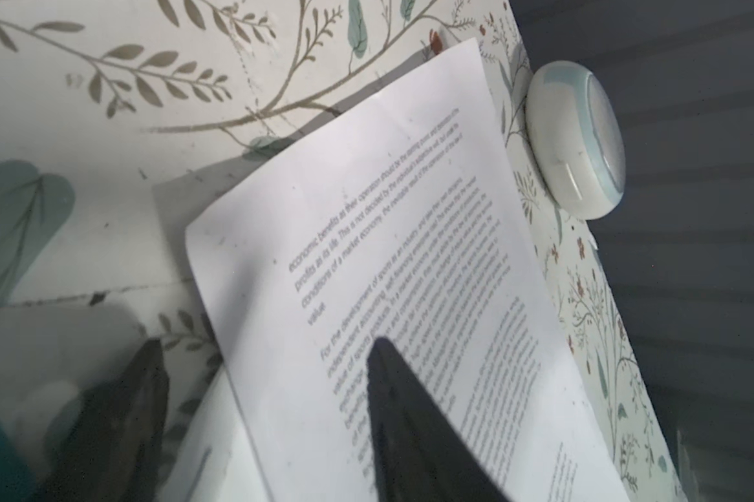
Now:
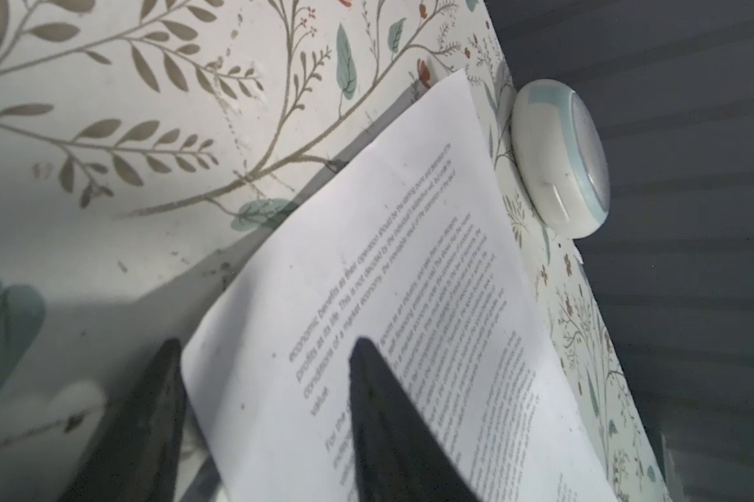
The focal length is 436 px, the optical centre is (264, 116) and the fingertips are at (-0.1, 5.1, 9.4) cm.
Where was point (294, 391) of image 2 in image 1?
[292, 298]
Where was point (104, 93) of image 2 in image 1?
[129, 21]
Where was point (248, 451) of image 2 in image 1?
[245, 336]
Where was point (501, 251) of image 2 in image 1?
[507, 219]
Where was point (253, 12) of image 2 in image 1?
out of view
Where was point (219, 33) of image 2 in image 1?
out of view
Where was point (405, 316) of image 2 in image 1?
[404, 259]
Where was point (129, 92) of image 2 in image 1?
[151, 23]
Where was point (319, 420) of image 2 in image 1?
[315, 329]
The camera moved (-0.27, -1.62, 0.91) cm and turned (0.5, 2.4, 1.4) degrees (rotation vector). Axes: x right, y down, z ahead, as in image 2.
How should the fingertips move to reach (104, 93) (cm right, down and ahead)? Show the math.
In image 1: (129, 21)
Lens distortion: small
Corrected for the turn = (129, 21) rotated by (-0.5, -2.4, -1.4) degrees = (107, 27)
Disparity in y = 27 − 93 = -66 px
Pixels from centre = 27 − 116 = -89 px
Depth = (focal length × move down − pixels from centre × move ahead) / disparity = (436 × (-1.62) − (-89) × 0.91) / (-66) = (-706.32 − (-80.99)) / (-66) = -625.33 / (-66) = 9.5 cm
Right of the camera = (x − centre x) × depth / focal length = (104 − 264) × 9.5 / 436 = -3.5 cm
Down from the camera = (y − centre y) × depth / focal length = (93 − 116) × 9.5 / 436 = -0.5 cm
Offset = (right, down, depth) − fingertips = (-3.5, -0.5, 9.5) − (-0.1, 5.1, 9.4) = (-3.4, -5.6, 0.1) cm
Is that point where the fingertips would close? no
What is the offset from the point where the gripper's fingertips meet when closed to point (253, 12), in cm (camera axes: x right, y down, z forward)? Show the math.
In image 1: out of view, so can't triangulate
Depth by eye ≈ 14.8 cm
Right of the camera ≈ -0.4 cm
Down from the camera ≈ -3.3 cm
Offset = (right, down, depth) − fingertips = (-0.4, -3.3, 14.8) − (-0.1, 5.1, 9.4) = (-0.3, -8.4, 5.4) cm
Is that point where the fingertips would close? no
